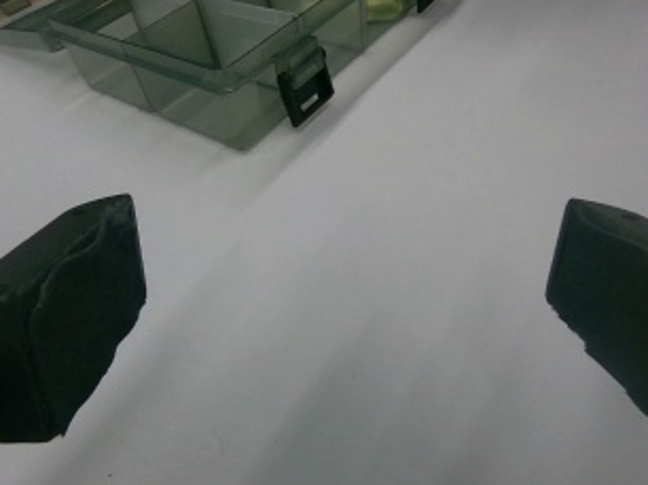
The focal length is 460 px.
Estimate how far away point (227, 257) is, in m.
0.17
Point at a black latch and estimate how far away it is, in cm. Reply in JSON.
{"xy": [301, 70], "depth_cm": 19.4}
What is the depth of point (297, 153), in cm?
20.0
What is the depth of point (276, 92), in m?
0.20
